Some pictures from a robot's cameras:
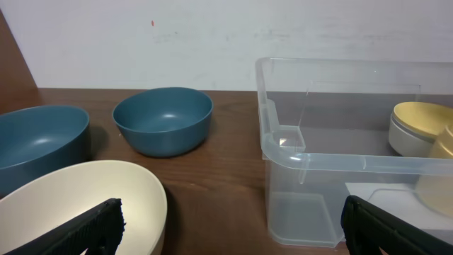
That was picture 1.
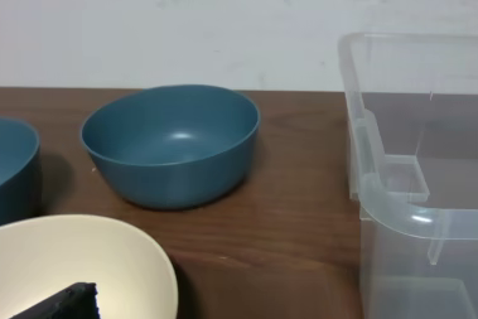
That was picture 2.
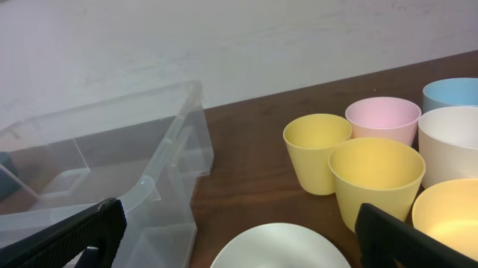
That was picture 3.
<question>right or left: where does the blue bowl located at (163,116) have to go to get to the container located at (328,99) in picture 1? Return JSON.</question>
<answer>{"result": "right"}</answer>
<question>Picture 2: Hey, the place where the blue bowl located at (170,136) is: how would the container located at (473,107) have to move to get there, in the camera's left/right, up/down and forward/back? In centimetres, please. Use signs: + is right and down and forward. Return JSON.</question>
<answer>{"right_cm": -31.9, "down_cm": 2.6, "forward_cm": 6.2}</answer>
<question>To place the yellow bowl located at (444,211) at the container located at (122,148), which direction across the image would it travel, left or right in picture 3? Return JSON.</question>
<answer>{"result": "left"}</answer>
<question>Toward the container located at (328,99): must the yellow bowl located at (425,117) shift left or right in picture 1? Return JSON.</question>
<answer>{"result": "left"}</answer>
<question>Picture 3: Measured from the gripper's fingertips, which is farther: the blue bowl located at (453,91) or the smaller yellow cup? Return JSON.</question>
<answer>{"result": "blue bowl"}</answer>
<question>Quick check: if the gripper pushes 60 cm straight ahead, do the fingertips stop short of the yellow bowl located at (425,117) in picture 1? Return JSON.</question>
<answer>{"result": false}</answer>
